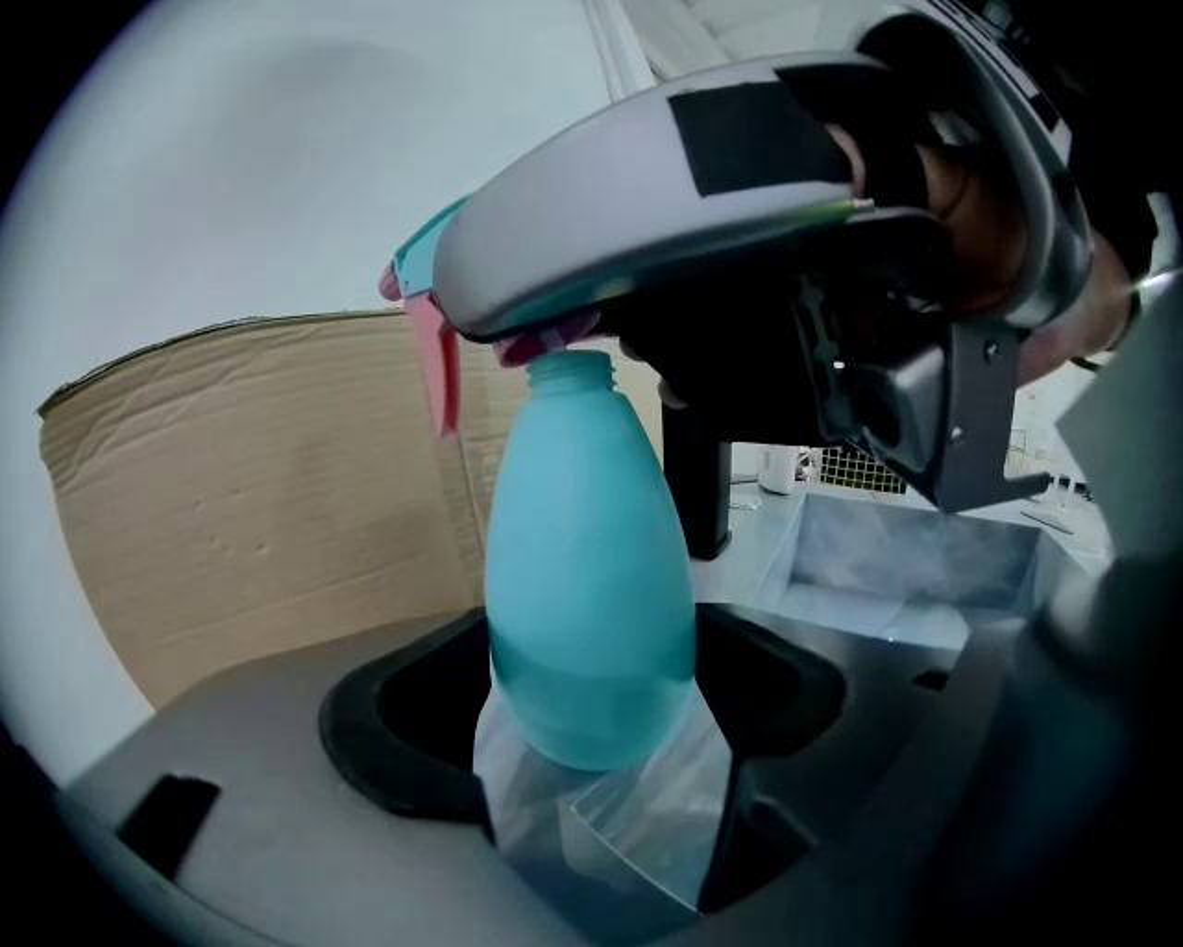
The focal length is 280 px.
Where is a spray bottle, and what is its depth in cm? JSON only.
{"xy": [588, 611], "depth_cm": 5.9}
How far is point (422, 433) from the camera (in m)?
0.163
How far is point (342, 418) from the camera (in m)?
0.130
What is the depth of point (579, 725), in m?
0.062
